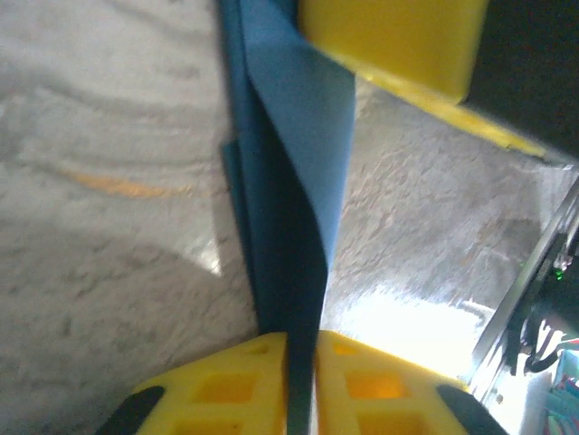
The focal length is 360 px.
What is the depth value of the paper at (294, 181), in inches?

Approximately 3.4 inches.

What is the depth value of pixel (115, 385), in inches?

Approximately 2.6 inches.

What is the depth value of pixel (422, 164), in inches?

Approximately 5.5 inches.

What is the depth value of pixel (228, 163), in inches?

Approximately 3.0 inches.

